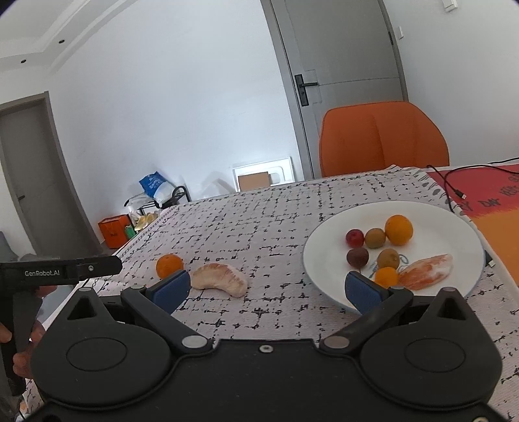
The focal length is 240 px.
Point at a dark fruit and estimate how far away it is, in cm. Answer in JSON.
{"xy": [357, 257], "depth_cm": 25.4}
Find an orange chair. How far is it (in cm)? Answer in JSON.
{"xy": [382, 136], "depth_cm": 74.9}
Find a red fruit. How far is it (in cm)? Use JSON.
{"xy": [354, 238], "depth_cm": 28.6}
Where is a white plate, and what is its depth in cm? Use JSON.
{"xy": [324, 247], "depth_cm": 28.6}
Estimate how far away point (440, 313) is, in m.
0.063
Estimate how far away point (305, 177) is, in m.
1.800
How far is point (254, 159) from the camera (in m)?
1.829
